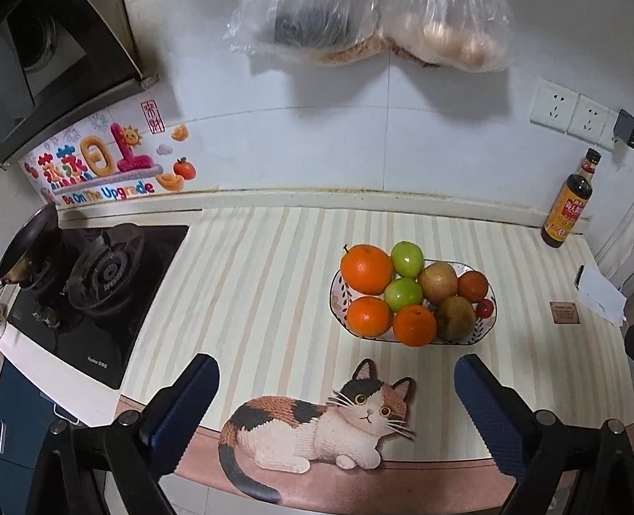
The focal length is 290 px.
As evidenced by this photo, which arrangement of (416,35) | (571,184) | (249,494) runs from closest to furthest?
(416,35) < (249,494) < (571,184)

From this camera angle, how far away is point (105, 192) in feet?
2.293

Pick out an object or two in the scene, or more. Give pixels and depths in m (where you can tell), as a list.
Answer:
- pan (30, 243)
- gas hob (96, 290): 0.527 m
- cat-shaped mat (318, 428): 0.355 m
- patterned oval bowl (488, 323): 0.397 m

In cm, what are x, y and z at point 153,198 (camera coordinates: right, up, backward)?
(-44.9, 16.5, -69.2)

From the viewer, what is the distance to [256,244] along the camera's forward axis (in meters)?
0.588

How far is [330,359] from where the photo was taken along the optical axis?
1.383 feet

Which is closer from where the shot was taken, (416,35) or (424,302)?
(416,35)

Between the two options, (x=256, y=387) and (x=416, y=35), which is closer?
(x=416, y=35)

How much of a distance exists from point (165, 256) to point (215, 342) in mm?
264

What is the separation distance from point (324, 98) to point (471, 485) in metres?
0.648

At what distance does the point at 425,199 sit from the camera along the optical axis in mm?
569

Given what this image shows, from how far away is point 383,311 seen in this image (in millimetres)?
401

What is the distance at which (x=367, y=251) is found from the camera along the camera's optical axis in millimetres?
438

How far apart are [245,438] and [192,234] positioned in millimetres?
459

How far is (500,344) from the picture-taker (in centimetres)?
39.4

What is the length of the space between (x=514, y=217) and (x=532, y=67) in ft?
1.137

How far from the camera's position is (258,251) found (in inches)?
22.63

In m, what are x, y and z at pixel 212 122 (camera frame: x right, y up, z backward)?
(-0.211, 0.270, -0.508)
